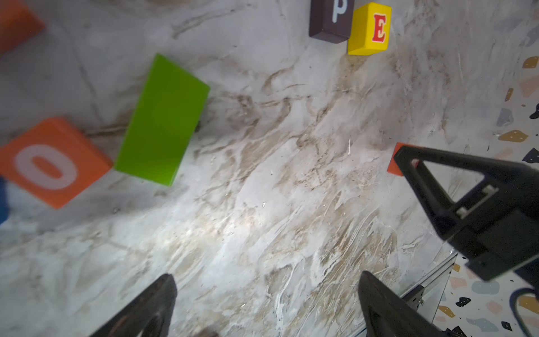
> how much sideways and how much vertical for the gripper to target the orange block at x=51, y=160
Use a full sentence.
Centering the claw on the orange block at x=51, y=160 means moving it 9.6 cm left and 5.5 cm up.
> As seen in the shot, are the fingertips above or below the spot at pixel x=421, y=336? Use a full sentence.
The fingertips appear above the spot at pixel x=421, y=336 in the shot.
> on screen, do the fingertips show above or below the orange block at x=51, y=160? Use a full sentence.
The fingertips appear below the orange block at x=51, y=160 in the picture.
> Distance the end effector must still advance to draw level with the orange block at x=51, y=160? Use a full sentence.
The along-axis distance from the fingertips to the orange block at x=51, y=160 works out to 1.6 cm.
